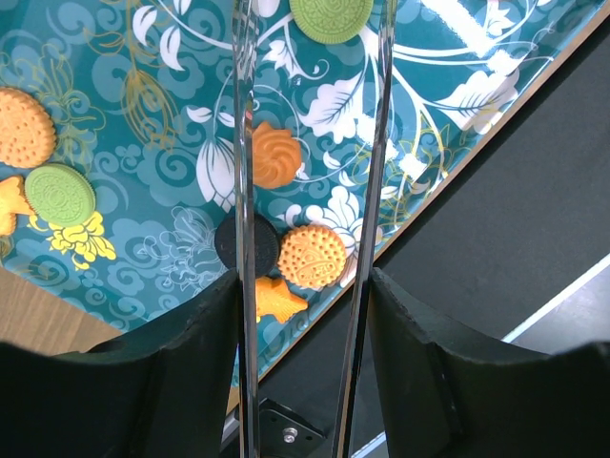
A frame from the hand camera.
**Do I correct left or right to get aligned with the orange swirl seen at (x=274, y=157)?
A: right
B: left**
B

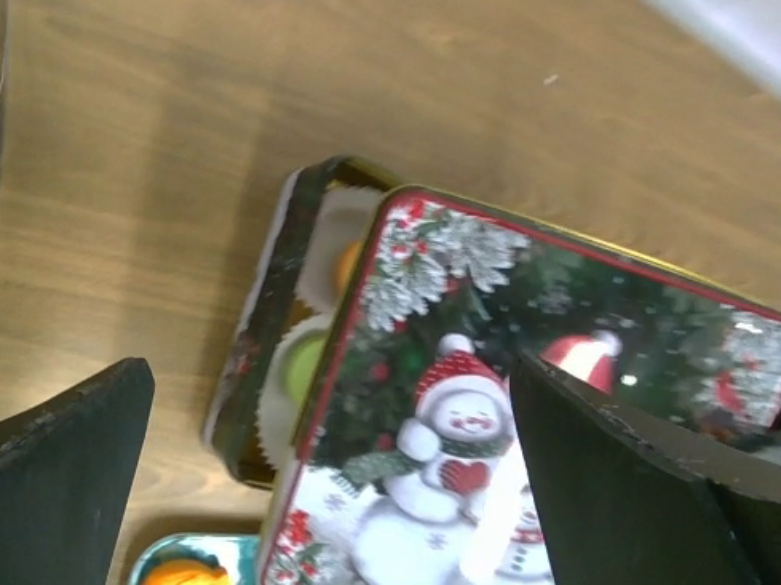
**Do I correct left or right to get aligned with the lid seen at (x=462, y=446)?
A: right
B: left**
A

